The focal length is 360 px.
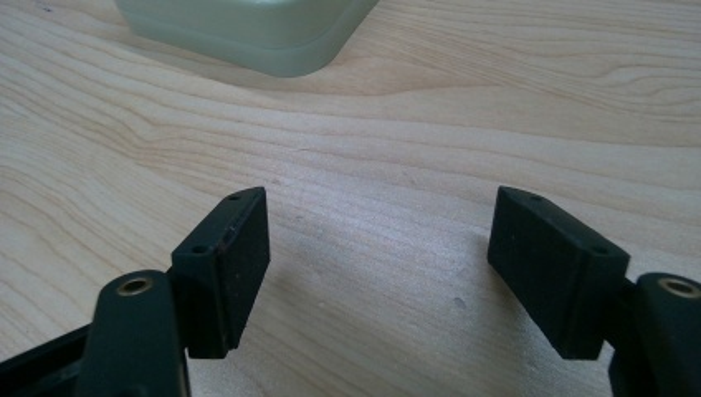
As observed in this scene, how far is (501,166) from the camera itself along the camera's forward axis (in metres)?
0.121

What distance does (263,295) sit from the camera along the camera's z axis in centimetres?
10.7

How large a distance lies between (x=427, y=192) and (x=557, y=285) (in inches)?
2.17

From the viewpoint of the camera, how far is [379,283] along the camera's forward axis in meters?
0.105

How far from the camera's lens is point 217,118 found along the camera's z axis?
146mm

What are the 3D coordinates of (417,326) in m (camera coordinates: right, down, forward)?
(0.018, 0.035, 0.098)

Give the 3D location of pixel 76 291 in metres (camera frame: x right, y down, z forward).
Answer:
(-0.087, 0.030, 0.114)

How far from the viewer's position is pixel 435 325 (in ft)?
0.320

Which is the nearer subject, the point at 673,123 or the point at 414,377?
the point at 414,377

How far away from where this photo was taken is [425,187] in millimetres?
120

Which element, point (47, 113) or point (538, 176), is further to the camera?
point (47, 113)

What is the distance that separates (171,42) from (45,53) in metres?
0.071

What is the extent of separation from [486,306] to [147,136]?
0.140 metres

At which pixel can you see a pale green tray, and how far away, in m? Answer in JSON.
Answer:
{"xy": [255, 32], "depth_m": 0.139}

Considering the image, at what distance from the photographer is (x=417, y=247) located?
0.110 metres

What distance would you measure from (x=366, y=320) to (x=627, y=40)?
0.152m

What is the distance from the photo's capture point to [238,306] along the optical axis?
0.075m

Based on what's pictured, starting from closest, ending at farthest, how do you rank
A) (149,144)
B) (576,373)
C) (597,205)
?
(576,373) → (597,205) → (149,144)
